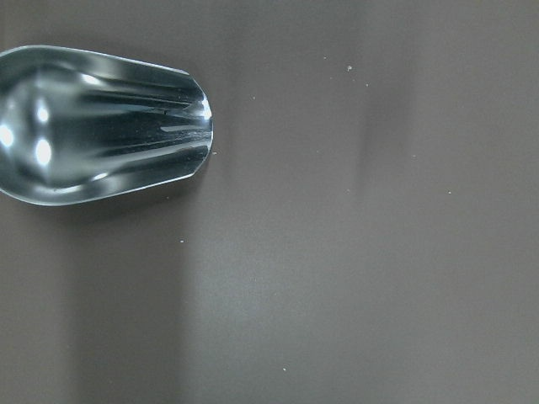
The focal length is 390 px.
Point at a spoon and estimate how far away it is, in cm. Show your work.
Position in the image: (98, 125)
Endpoints: (106, 55), (106, 196)
Apparent span = 196 − 55 = 141 px
Actual span ≈ 9.2 cm
Distance = focal length × actual span ÷ apparent span = 390 × 9.2 ÷ 141 = 25.4 cm
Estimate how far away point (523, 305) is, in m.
0.32
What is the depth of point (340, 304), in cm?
31.1
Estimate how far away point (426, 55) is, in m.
0.28
